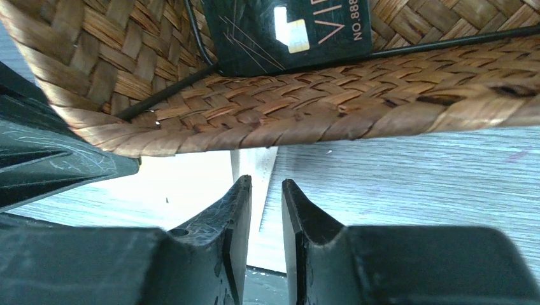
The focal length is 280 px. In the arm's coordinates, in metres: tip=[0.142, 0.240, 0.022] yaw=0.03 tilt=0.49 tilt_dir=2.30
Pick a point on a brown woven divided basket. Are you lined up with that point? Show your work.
Brown woven divided basket: pixel (107, 49)
Where the gripper would land: (273, 172)
Offset right in the image: about -0.032 m
Offset up in the image: about 0.076 m
Image right, in the arm's axes = (cos(yaw), sin(yaw)) = (cos(0.03), sin(0.03)) = (1.000, 0.030)
Image up, in the arm's axes = (-sin(yaw), cos(yaw)) = (-0.030, 1.000)
Move = offset right * image right + offset up * image up = -0.032 * (1.000, 0.030) + 0.076 * (-0.030, 1.000) = (-0.034, 0.075) m
New position = tip + move = (0.142, 0.240) + (-0.034, 0.075) = (0.108, 0.315) m
Length of the move = sqrt((-0.034)^2 + 0.075^2) = 0.082 m
Lined up (within 0.02 m)? 0.082 >= 0.02, so no
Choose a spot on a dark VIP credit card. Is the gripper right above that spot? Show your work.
Dark VIP credit card: pixel (276, 36)
Where the gripper would land: (273, 172)
Offset right in the image: about 0.007 m
Offset up in the image: about 0.076 m
Image right, in the arm's axes = (cos(yaw), sin(yaw)) = (cos(0.03), sin(0.03)) = (1.000, 0.030)
Image up, in the arm's axes = (-sin(yaw), cos(yaw)) = (-0.030, 1.000)
Move = offset right * image right + offset up * image up = 0.007 * (1.000, 0.030) + 0.076 * (-0.030, 1.000) = (0.005, 0.076) m
New position = tip + move = (0.142, 0.240) + (0.005, 0.076) = (0.147, 0.316) m
Length of the move = sqrt(0.005^2 + 0.076^2) = 0.076 m
Lined up (within 0.02 m)? 0.076 >= 0.02, so no
